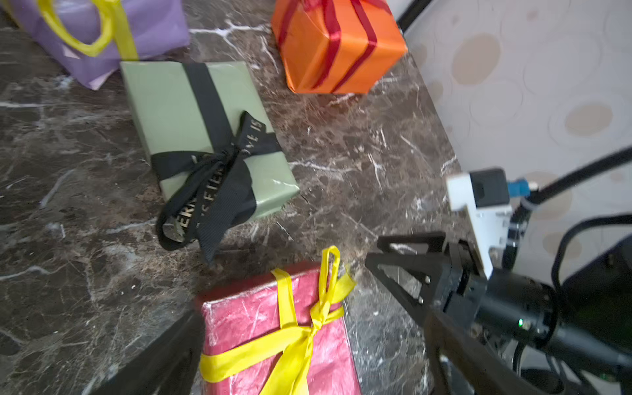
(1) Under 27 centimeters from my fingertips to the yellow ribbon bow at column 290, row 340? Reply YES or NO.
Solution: YES.
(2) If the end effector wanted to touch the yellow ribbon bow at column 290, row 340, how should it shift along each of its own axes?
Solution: Left: 2.0 centimeters, down: 11.2 centimeters, forward: 6.2 centimeters.
